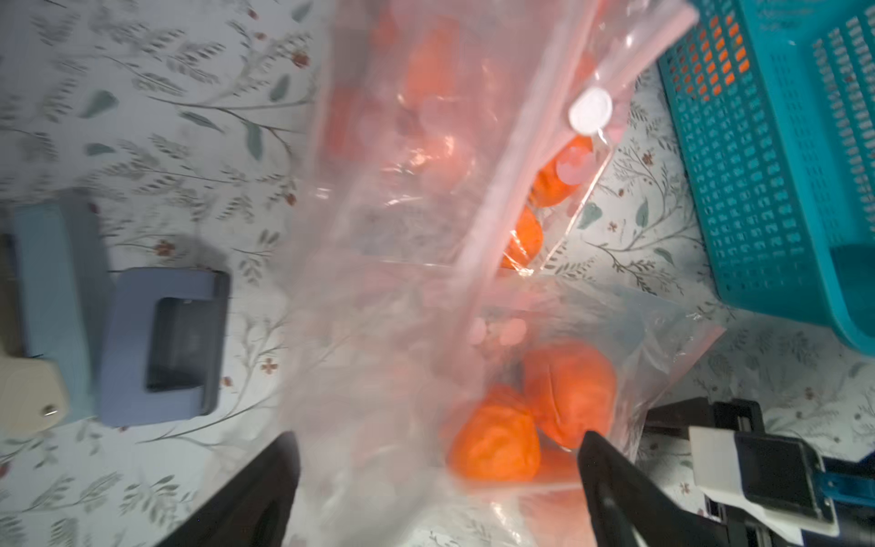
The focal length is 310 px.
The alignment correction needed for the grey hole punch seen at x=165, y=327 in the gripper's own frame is 0.202 m left and 0.048 m down.
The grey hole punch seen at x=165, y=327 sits 0.242 m from the gripper's fingertips.
